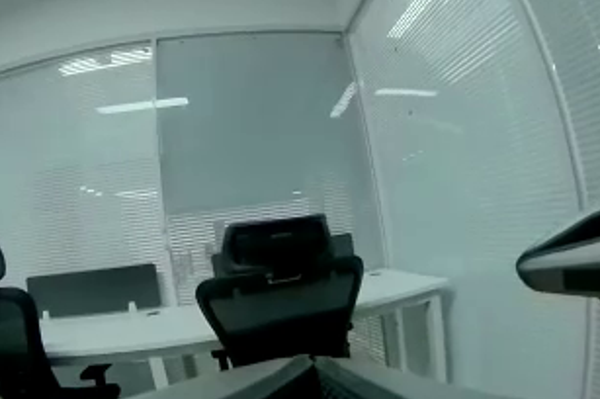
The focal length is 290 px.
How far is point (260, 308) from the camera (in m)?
0.874
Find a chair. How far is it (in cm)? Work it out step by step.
Location: (278, 284)
Edge pixels: (196, 296), (359, 283)
Apparent size = √((359 - 196)² + (296 - 283)²) = 164 px
Real size ≈ 51.5 cm
Depth = focal length · real size / apparent size = 290 · 51.5 / 164 = 91.1 cm
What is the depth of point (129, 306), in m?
1.449
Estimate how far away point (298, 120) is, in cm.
177.7
